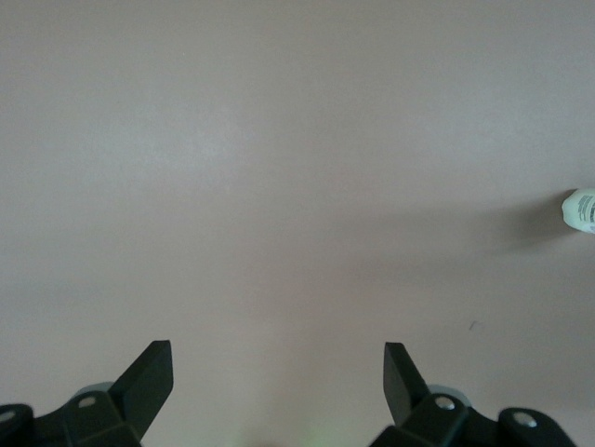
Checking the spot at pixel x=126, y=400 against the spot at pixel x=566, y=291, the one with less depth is the spot at pixel x=126, y=400.
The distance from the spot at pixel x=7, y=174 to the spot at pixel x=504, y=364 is ninety-four centimetres.
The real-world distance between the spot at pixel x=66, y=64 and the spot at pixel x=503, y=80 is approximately seventy-two centimetres.
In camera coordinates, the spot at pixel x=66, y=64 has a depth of fifty-eight centimetres.
